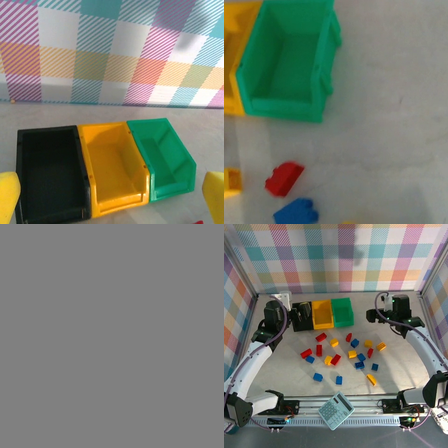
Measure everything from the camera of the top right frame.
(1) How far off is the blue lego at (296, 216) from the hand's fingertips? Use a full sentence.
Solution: The blue lego at (296, 216) sits 229 millimeters from the gripper's fingertips.
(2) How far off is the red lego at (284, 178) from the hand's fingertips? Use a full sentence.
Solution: The red lego at (284, 178) sits 239 millimeters from the gripper's fingertips.
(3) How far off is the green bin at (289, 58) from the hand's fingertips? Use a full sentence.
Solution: The green bin at (289, 58) sits 353 millimeters from the gripper's fingertips.
